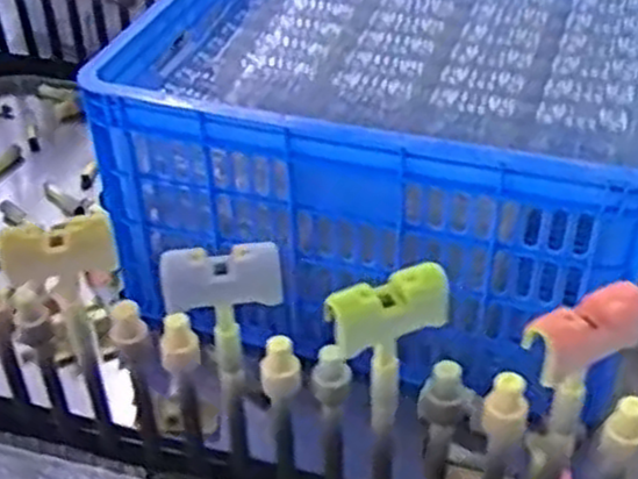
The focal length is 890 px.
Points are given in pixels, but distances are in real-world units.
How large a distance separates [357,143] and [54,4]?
2.342 feet

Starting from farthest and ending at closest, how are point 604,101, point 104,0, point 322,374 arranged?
1. point 104,0
2. point 604,101
3. point 322,374

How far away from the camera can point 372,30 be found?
2.548ft

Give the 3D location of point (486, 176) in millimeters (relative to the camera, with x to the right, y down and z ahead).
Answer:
(125, -47, 668)

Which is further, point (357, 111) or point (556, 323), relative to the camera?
point (357, 111)

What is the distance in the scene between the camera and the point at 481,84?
0.714m

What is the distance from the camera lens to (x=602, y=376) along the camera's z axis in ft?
2.400

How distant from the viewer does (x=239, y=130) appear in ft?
2.360

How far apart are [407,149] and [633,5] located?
264mm

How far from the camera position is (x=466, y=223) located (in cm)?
71.2

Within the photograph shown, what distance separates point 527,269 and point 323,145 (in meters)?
0.192

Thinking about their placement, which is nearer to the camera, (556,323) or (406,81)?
(556,323)

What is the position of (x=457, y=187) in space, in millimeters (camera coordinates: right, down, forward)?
(106, -40, 687)

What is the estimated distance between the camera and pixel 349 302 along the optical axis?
537mm

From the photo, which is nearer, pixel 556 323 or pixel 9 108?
pixel 556 323

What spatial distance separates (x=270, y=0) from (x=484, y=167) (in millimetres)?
288

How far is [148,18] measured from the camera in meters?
0.843

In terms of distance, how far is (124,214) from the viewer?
2.664ft

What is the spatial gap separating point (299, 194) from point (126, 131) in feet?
0.524

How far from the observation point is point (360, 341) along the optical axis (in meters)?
0.552

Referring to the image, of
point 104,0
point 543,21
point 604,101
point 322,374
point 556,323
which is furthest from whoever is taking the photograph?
point 104,0

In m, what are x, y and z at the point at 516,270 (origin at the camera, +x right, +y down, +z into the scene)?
(0.160, 0.025, 0.725)

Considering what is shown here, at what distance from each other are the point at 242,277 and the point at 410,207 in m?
0.193
